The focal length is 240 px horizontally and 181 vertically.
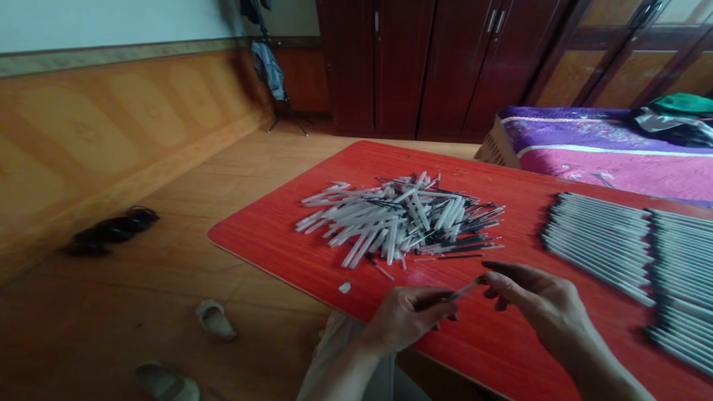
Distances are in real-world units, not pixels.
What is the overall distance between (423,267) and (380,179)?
0.285 metres

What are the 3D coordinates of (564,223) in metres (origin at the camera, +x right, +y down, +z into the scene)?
(0.380, 0.056, 0.419)

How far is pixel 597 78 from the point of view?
1.299m

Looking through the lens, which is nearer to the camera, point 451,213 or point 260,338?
point 451,213

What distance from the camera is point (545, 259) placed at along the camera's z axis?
1.225 feet

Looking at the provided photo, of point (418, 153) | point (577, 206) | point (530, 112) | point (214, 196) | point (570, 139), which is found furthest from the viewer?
point (214, 196)

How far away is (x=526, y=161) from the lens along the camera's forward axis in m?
1.031

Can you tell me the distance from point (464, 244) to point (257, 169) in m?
1.859

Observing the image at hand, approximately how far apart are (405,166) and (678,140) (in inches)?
54.70

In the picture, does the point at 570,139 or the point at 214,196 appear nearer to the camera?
the point at 570,139

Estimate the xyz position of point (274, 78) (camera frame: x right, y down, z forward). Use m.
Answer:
(-0.624, -1.246, 1.833)

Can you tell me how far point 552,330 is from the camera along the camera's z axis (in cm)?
21.2

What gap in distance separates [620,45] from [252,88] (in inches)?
102.30

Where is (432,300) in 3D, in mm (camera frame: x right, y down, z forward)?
(92, 157, 299)

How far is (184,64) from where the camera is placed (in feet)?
5.382

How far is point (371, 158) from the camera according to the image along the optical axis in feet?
2.205

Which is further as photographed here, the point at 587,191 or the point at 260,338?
the point at 260,338

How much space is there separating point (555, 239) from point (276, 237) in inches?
19.23

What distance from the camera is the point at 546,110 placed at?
1.277 meters

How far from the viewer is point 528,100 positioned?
156.6cm

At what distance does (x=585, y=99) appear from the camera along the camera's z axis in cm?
141.8

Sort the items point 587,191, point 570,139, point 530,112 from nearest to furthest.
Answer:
point 587,191
point 570,139
point 530,112

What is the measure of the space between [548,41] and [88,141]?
264.3 cm
